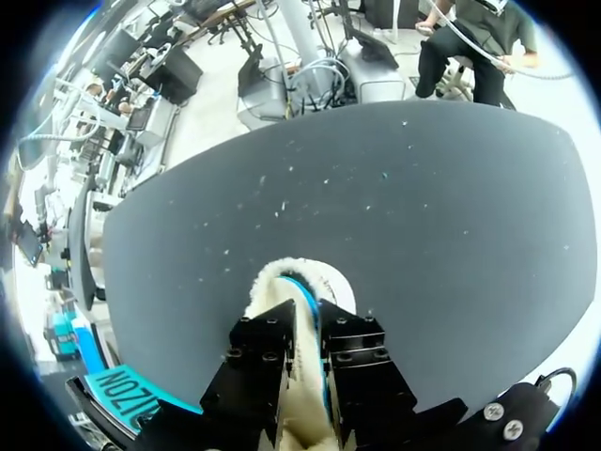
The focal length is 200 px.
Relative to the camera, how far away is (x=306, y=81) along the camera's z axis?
72.9cm

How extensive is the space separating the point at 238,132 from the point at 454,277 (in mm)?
1313

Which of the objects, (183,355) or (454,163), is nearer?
(454,163)

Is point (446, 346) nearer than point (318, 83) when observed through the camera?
Yes

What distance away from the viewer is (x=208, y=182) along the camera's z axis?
212 mm

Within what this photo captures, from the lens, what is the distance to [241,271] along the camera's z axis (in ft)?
0.61

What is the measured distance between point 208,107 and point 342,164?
1.65 metres

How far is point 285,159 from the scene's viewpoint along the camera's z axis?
188 mm

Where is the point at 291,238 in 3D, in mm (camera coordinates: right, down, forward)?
(-13, 6, 177)

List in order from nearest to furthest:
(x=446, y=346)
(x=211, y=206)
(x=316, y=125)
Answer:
1. (x=446, y=346)
2. (x=316, y=125)
3. (x=211, y=206)

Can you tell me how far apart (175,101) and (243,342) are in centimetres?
219.8

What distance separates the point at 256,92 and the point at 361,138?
2.753ft

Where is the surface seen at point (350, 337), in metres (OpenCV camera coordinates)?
(0.018, 0.044, 0.072)

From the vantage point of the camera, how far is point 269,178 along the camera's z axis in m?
0.19

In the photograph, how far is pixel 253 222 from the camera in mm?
189

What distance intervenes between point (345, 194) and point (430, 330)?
0.15m

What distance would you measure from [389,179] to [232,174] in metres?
0.16

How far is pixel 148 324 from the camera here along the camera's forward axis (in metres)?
0.23

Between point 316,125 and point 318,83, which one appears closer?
point 316,125

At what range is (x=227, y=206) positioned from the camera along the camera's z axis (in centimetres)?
19.9

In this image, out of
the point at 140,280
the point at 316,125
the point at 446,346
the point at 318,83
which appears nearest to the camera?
the point at 446,346

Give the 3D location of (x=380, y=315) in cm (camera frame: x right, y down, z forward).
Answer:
(6.3, 7.1, 15.0)

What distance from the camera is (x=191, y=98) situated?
1358 millimetres
